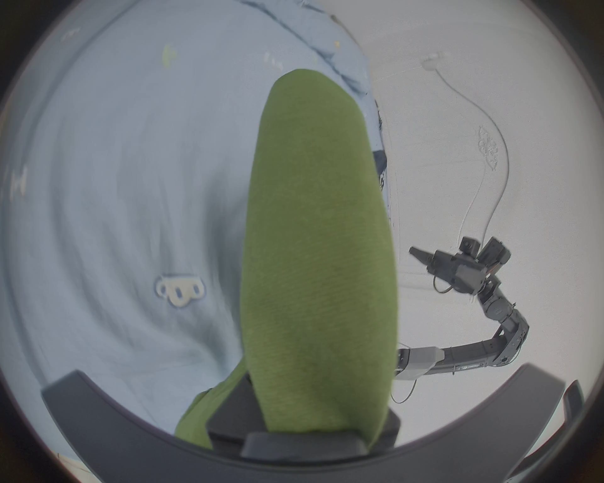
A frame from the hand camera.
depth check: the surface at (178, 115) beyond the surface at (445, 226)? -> no
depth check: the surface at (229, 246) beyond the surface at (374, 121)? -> no
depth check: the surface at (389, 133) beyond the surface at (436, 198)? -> yes
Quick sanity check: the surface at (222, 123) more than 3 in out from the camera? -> yes
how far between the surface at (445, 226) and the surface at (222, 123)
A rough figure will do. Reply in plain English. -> The surface at (445, 226) and the surface at (222, 123) sit about 35 in from each other.
